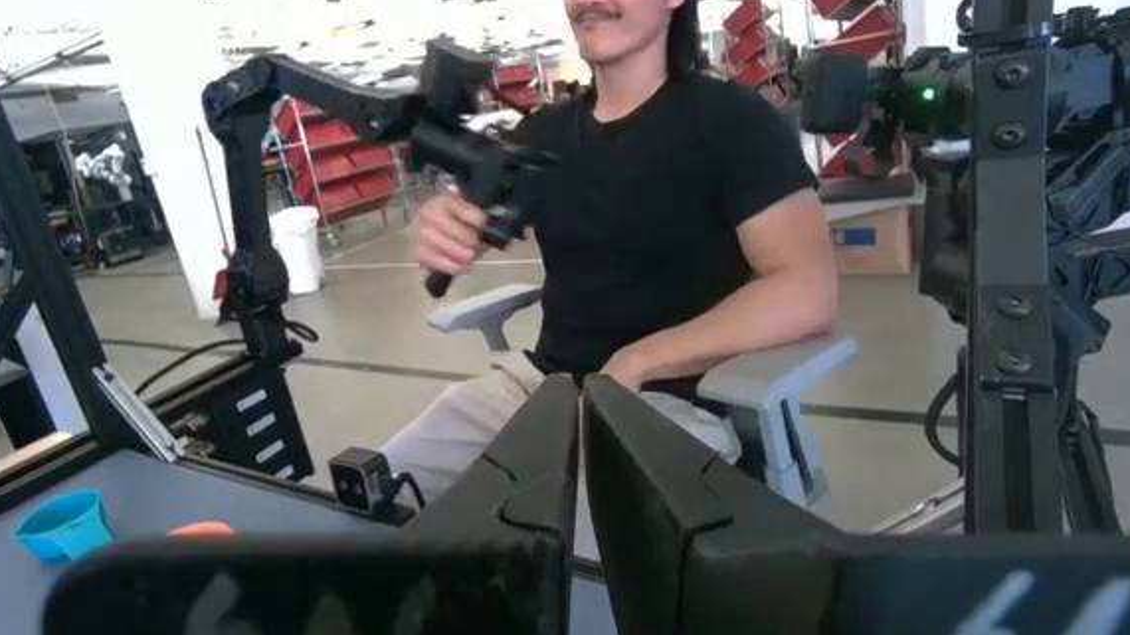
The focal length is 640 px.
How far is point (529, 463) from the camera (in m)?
0.072
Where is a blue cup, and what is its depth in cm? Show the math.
Pixel: (64, 531)
Edge pixels: (23, 542), (104, 515)
Size in pixels = √((104 - 23)² + (542 - 515)²) = 85 px
Actual size ≈ 7.1 cm
Depth = focal length × actual size / size in pixels = 640 × 7.1 / 85 = 53.5 cm
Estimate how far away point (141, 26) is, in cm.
345.8
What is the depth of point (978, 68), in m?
0.223
